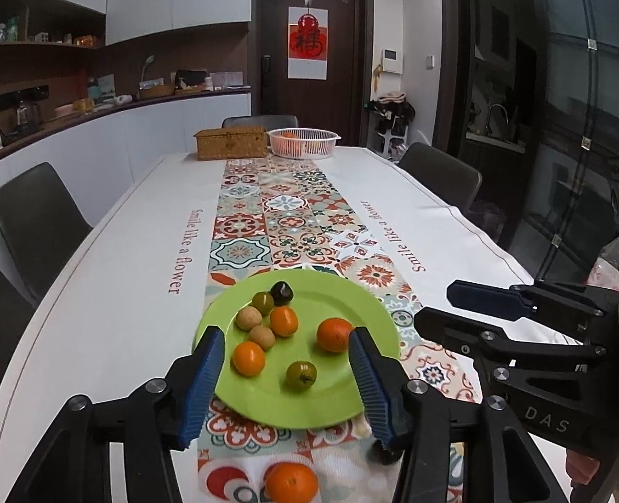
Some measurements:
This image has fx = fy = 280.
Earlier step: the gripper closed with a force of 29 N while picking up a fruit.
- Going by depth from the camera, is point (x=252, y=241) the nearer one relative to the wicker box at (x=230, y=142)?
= Yes.
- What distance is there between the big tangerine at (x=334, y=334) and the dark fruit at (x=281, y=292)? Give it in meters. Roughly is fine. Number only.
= 0.09
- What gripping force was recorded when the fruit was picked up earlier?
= 29 N
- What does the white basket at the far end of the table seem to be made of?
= Plastic
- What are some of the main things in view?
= Plate, small fruits, table, chairs, baskets, cabinets, door, gripper
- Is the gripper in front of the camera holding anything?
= No, its jaws are open with nothing gripped between them.
